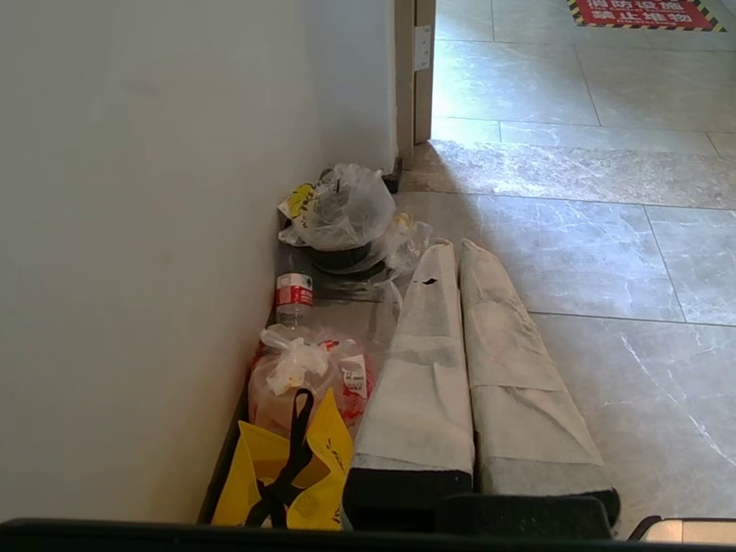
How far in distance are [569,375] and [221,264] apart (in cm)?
61.6

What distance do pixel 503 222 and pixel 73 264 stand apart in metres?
0.926

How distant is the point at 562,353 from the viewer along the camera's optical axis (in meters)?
0.896

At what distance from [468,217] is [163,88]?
0.781m

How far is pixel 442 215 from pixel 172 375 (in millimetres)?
760

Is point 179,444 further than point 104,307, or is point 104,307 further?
point 179,444

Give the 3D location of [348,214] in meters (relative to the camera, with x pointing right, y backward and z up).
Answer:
(-0.034, -0.906, 0.111)

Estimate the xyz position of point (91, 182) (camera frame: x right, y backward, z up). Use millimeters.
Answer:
(-241, -456, 82)

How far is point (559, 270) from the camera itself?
104.3cm

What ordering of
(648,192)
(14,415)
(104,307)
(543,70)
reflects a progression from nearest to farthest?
1. (14,415)
2. (104,307)
3. (648,192)
4. (543,70)

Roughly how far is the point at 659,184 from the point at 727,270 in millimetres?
319

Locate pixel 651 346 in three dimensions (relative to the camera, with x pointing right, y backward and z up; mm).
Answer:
(532, -892, -133)

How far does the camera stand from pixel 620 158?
1333 millimetres

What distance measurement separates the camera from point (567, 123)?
1.480 m

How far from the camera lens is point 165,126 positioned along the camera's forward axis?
56.2 centimetres

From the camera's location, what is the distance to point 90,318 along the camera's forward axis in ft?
1.533

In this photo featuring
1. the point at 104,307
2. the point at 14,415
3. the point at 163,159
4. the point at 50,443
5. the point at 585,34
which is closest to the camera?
the point at 14,415

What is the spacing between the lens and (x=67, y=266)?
0.436 meters

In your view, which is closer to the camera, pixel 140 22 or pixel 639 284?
pixel 140 22

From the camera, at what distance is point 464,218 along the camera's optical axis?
118.3 centimetres

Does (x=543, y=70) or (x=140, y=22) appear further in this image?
(x=543, y=70)

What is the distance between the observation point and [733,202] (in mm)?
1174

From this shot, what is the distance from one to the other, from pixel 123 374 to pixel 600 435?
27.44 inches
